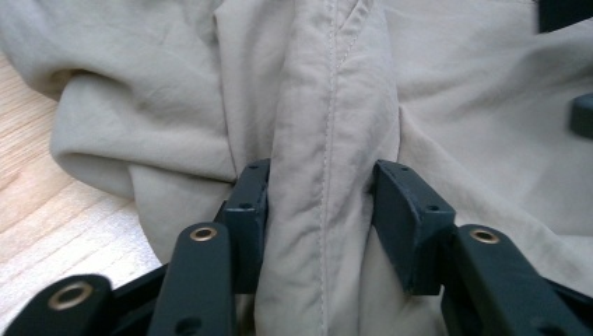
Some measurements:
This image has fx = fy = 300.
- From where this photo was taken, how far away is the spot at 494,13? Tell me briefly.
- Somewhere near 7.0 inches.
- From where this photo was taken, how far away is the spot at 288,189? Tell me briefly.
- Somewhere near 3.2 inches.
- From where this photo was taken, how far away is the spot at 113,143? Tell me briefly.
- Somewhere near 3.9 inches.
- From where this photo was taken, how far away is the spot at 123,167? Tell me briefly.
- Somewhere near 4.0 inches.
- From where this photo was taken, how far away is the spot at 392,234? Tell me briefly.
- Somewhere near 3.2 inches.
